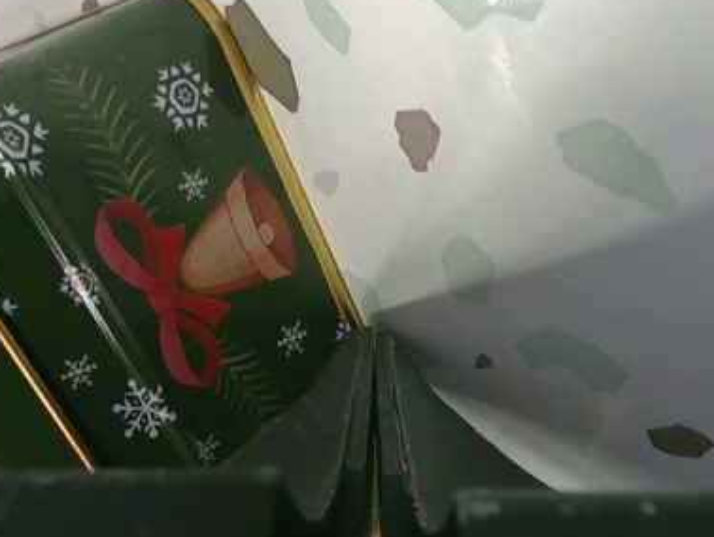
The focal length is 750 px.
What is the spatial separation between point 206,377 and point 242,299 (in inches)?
0.59

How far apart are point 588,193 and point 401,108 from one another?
0.031 meters

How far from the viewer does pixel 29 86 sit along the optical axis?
11.6 cm

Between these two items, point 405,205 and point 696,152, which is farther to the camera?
point 405,205

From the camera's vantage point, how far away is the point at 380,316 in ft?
0.482

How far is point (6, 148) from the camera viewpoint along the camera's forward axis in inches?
4.42

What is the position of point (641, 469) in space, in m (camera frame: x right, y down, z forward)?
(0.045, 0.032, 0.115)

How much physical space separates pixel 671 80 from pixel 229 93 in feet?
0.257

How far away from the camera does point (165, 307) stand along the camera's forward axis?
127 mm

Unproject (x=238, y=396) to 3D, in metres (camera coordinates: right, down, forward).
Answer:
(-0.021, 0.023, 0.136)

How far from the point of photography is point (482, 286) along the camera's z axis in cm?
11.8

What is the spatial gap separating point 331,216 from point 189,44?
3.9 centimetres

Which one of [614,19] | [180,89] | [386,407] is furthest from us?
[180,89]

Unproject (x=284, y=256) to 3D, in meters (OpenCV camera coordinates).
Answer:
(-0.013, -0.002, 0.140)

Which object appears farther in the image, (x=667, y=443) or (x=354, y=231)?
(x=354, y=231)

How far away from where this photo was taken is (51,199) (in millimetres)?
116

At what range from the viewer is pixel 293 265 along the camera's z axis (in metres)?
0.141

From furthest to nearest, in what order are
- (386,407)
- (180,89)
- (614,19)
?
(180,89)
(386,407)
(614,19)

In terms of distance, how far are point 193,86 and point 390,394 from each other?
0.062 m

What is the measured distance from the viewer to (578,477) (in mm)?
129

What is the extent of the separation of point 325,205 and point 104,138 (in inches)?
1.58

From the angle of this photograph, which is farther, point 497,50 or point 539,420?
point 539,420

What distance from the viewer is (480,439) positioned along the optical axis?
0.295ft
